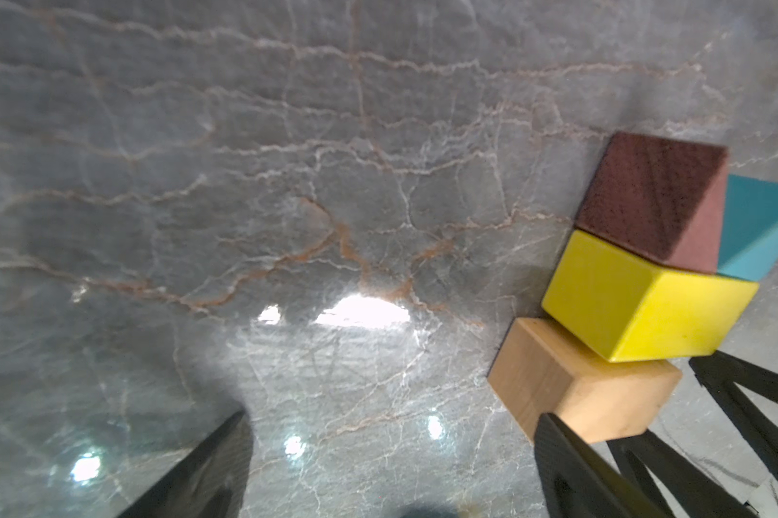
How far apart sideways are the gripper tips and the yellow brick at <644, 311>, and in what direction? 67mm to the right
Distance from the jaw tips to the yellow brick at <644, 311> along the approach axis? 6mm
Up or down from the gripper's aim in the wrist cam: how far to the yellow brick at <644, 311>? 36mm up
